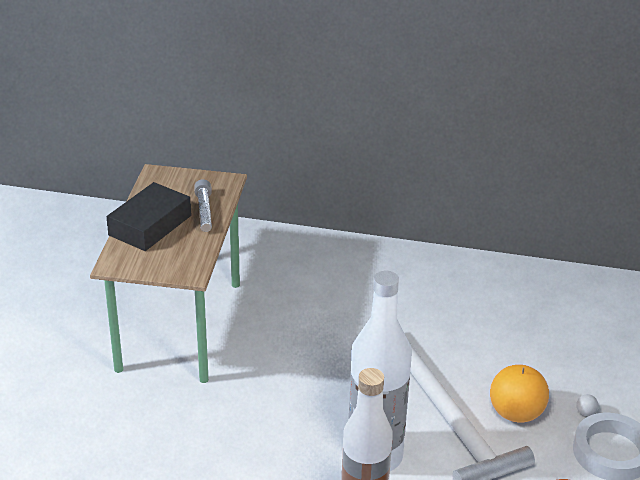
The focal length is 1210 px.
**depth from camera for the hammer at column 468, row 432
(in m) Return JSON.**
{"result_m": 1.63}

**Work out how far the bolt at column 204, row 203 is from the camera's viewpoint. (in m) Return JSON.**
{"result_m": 1.72}

**distance the hammer at column 468, row 432 and the bolt at column 204, row 203
(in m) Return JSON.**
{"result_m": 0.49}

**Report the depth value at the ball at column 587, row 405. (in m) Return JSON.**
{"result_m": 1.68}

**Looking at this photo, what's the depth of pixel column 366, row 370 (m)? Return JSON.**
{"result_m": 1.42}

**Find the depth of pixel column 585, row 469. (in m) Return JSON.**
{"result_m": 1.61}

